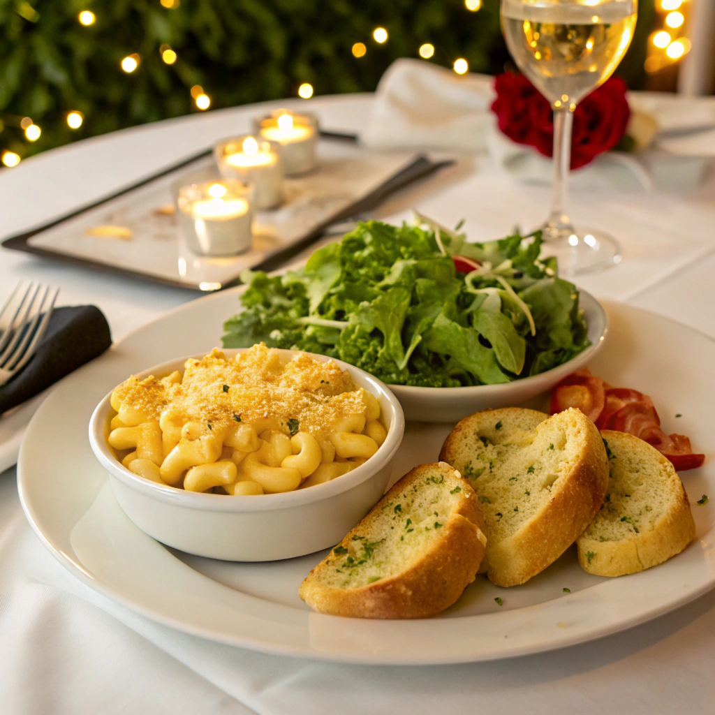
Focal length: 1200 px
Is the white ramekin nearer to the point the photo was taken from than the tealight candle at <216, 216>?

Yes.

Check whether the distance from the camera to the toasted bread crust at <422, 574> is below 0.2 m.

No.

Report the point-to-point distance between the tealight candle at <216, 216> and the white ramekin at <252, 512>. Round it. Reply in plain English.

The estimated distance from the white ramekin at <252, 512> to the tealight candle at <216, 216> is 0.30 m.

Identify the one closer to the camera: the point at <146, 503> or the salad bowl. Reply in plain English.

Of the point at <146, 503> and the salad bowl, the one in front from the camera's view is the point at <146, 503>.

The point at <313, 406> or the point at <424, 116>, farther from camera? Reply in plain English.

Comparing the point at <424, 116> and the point at <313, 406>, the more distant object is the point at <424, 116>.

